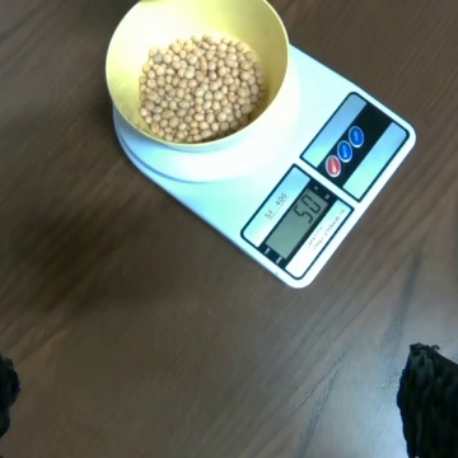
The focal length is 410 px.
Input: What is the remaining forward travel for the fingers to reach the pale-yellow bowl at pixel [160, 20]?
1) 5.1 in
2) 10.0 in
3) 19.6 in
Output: 2) 10.0 in
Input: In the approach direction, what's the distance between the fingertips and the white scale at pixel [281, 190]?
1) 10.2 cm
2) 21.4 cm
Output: 2) 21.4 cm
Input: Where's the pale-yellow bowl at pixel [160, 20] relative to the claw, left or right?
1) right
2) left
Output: 2) left
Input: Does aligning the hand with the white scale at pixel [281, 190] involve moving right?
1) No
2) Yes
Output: 2) Yes
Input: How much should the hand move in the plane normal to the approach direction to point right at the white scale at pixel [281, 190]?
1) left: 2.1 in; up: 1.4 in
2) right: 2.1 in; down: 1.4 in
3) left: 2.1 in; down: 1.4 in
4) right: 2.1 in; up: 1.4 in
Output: 2) right: 2.1 in; down: 1.4 in
